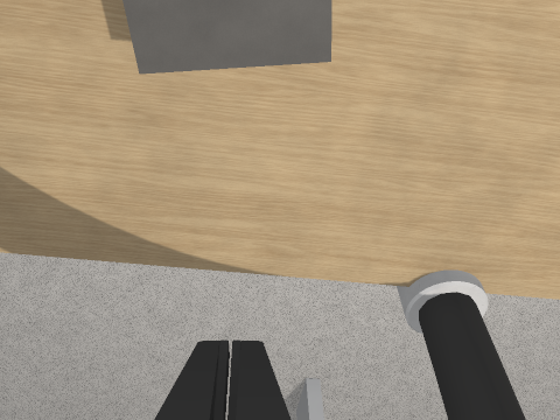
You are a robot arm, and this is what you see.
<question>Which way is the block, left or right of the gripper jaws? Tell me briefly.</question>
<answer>Confirmed: left.</answer>
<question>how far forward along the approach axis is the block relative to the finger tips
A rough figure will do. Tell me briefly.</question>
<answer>The block: 26 cm.</answer>
